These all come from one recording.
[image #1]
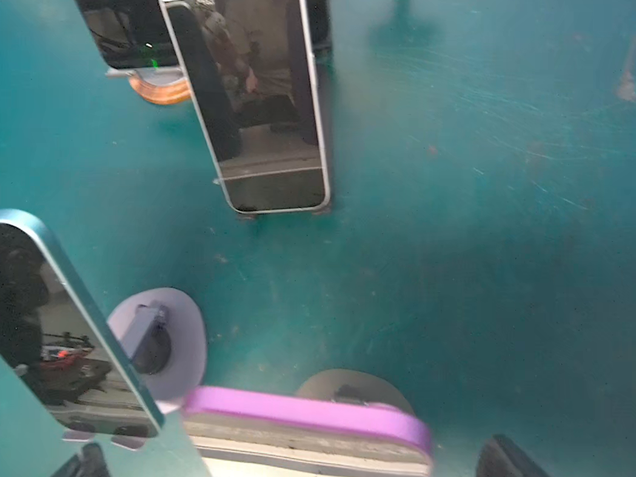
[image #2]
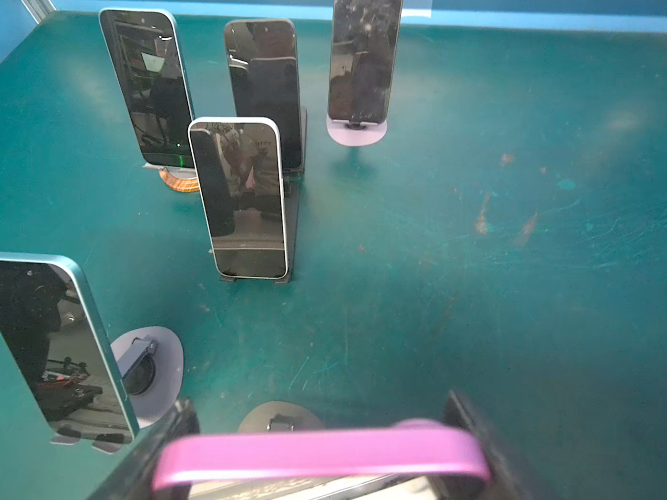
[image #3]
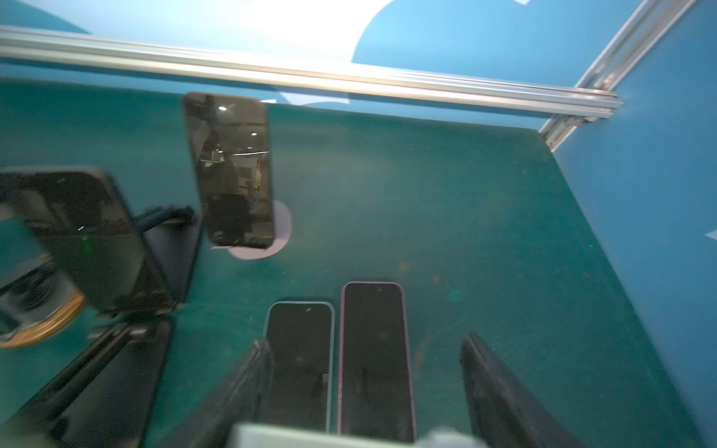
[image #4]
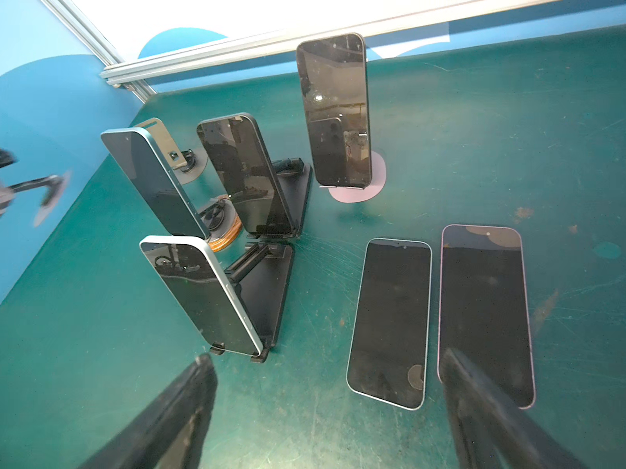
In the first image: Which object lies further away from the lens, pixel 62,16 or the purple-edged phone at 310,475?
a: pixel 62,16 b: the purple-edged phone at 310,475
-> a: pixel 62,16
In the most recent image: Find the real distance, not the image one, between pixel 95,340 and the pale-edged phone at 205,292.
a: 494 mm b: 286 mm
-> b: 286 mm
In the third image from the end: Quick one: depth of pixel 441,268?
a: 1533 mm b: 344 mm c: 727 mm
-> b: 344 mm
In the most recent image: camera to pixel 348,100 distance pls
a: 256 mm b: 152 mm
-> a: 256 mm
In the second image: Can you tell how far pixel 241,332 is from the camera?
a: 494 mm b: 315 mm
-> b: 315 mm
